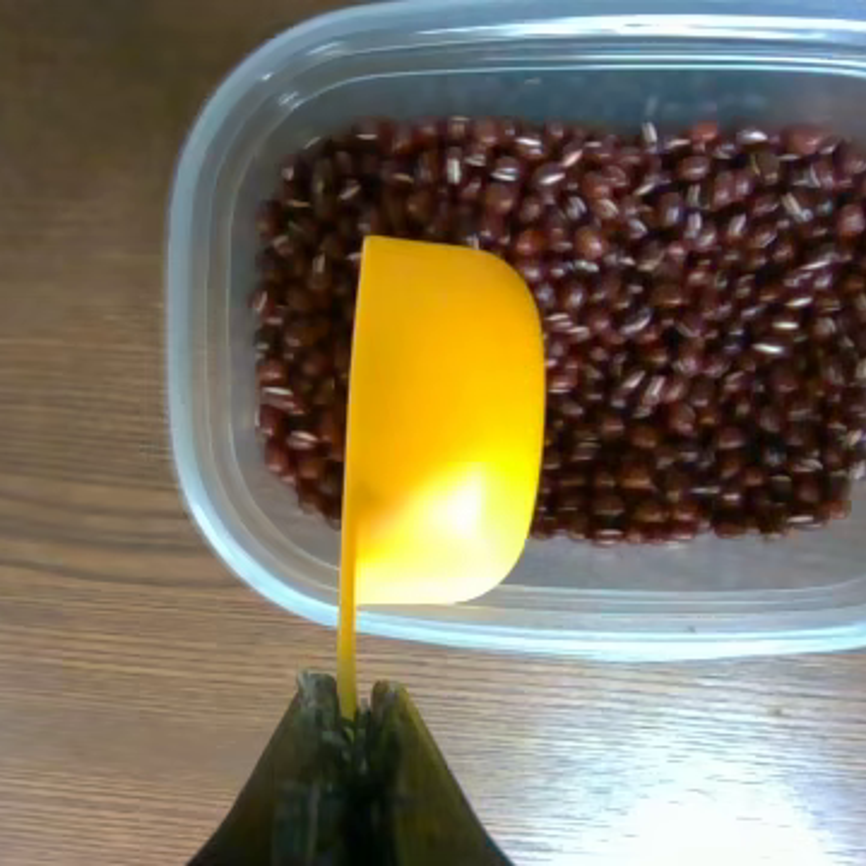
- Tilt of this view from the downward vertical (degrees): 5 degrees
